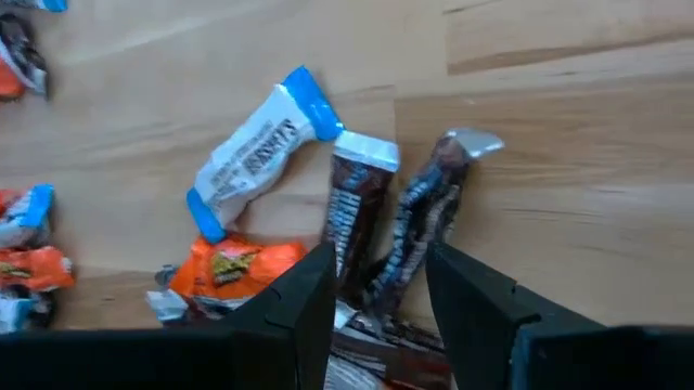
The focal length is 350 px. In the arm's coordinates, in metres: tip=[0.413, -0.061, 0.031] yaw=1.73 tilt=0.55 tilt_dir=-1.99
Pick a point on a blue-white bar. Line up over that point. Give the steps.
Blue-white bar: pixel (256, 152)
Spot straight below the gripper: (415, 239)
Gap right in the picture ~ -0.076 m
Gap up in the picture ~ 0.035 m
Picture right, in the arm's axes = (cos(yaw), sin(yaw)) = (cos(1.73), sin(1.73)) = (-0.159, 0.987)
Picture up, in the arm's axes = (-sin(yaw), cos(yaw)) = (-0.987, -0.159)
Move = gap right * picture right + gap up * picture up = -0.076 * (-0.159, 0.987) + 0.035 * (-0.987, -0.159) = (-0.022, -0.081) m
New position = tip + move = (0.413, -0.061) + (-0.022, -0.081) = (0.391, -0.142) m
Distance to move = sqrt((-0.022)**2 + (-0.081)**2) = 0.084 m
Already lined up (within 0.02 m)? 0.084 >= 0.02, so no
